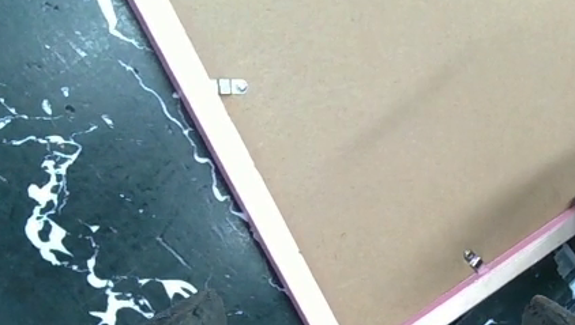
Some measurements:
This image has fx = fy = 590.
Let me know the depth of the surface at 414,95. 37.4 centimeters
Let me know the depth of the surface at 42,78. 31.9 centimeters
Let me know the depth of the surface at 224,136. 33.8 centimeters
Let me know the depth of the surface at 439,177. 37.7 centimeters
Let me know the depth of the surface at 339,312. 36.0 centimeters
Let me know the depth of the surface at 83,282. 32.6 centimeters
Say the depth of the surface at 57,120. 32.1 centimeters
